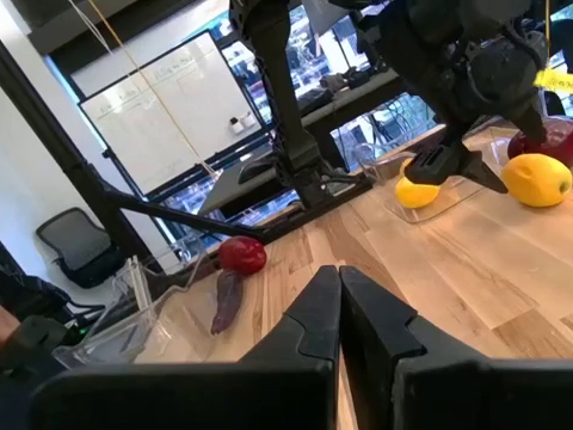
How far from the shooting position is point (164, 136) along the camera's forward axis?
10.616 ft

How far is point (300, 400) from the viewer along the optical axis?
35 mm

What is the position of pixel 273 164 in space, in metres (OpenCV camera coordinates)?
(-0.023, -0.098, 0.748)

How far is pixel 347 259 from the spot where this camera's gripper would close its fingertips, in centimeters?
44.2

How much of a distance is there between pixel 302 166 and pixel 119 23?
3234 mm

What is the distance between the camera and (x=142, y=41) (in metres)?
3.26

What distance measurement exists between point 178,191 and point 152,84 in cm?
88.4

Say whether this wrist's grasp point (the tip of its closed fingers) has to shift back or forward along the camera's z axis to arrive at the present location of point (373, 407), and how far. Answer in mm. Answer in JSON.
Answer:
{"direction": "back", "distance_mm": 37}

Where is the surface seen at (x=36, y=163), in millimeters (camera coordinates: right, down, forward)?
(-1977, -412, 3154)

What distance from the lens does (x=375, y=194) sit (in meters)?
0.71

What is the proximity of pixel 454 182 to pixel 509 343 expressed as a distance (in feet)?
1.13

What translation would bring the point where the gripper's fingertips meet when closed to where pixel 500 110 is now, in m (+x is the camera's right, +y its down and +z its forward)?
(0.172, -0.110, 0.220)

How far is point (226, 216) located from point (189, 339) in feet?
1.85

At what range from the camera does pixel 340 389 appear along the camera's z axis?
334 millimetres

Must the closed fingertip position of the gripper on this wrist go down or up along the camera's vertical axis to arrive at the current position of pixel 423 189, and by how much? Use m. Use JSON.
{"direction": "up", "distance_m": 0.054}

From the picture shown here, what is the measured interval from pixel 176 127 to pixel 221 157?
17.16 inches

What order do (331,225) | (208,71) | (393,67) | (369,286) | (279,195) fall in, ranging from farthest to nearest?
(208,71), (279,195), (331,225), (393,67), (369,286)

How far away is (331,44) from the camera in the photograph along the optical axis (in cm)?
325.7

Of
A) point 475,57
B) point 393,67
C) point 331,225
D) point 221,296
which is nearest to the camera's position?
point 475,57

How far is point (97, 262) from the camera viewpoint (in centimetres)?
332.3

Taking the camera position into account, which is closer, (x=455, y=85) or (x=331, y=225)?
(x=455, y=85)

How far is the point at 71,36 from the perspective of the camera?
128.47 inches

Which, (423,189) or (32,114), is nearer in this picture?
(423,189)

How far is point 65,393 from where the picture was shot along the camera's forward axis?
36 millimetres

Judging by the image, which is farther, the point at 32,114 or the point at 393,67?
the point at 32,114

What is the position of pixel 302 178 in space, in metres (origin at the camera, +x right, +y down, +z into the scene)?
(0.032, -0.070, 0.745)
